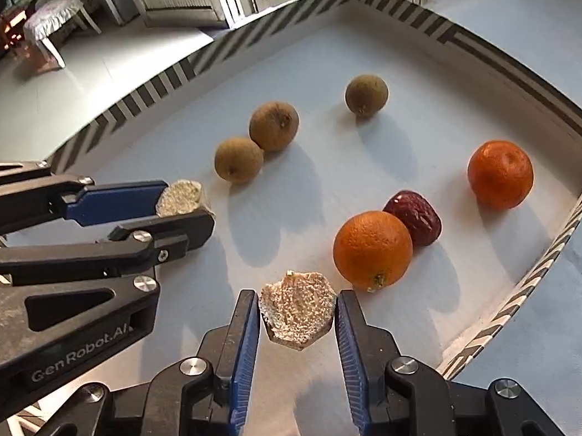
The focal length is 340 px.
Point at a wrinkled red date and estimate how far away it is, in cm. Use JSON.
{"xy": [406, 205], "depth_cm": 14.4}
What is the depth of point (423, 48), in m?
0.21
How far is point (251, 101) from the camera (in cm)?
21.7
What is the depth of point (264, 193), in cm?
18.1
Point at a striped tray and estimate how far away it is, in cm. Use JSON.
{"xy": [255, 50], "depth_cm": 22.6}
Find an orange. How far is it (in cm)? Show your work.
Pixel: (372, 247)
Opposite edges: (345, 278), (401, 221)
Size in the image = sqrt((401 - 345)^2 + (278 - 221)^2) = 80 px
Actual size ≈ 3.2 cm
Depth = focal length * actual size / size in the image = 340 * 3.2 / 80 = 13.6 cm
